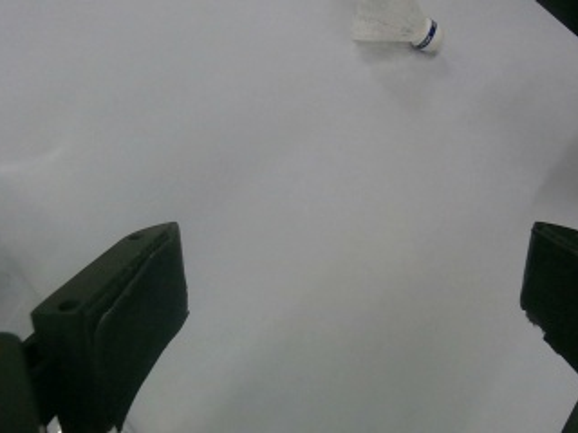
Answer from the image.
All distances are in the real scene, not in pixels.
measured distance the point at (571, 22) to the point at (248, 172):
42.7 centimetres.
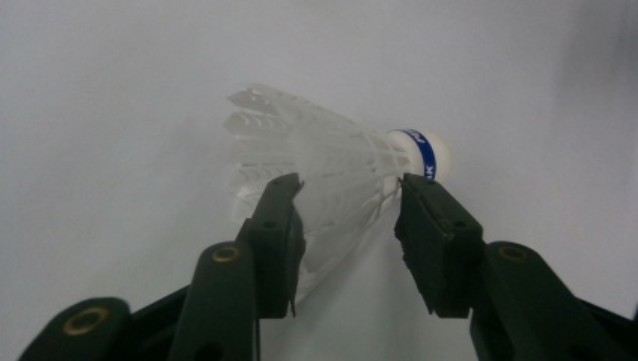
measured distance the point at (598, 263) to the point at (429, 97):
10.4 centimetres.
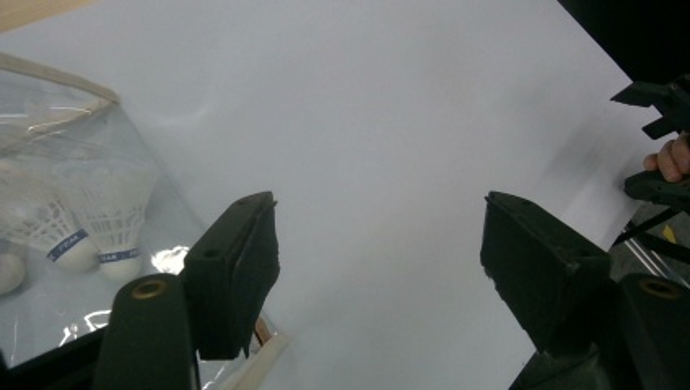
measured distance the point at (406, 163) to the point at (321, 350):
18.9 centimetres.
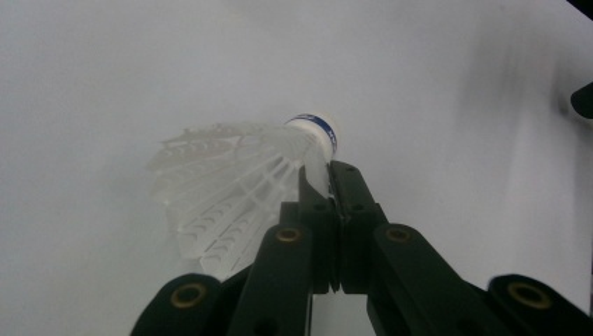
measured distance the point at (290, 66) to the point at (322, 28):
4.1 centimetres.
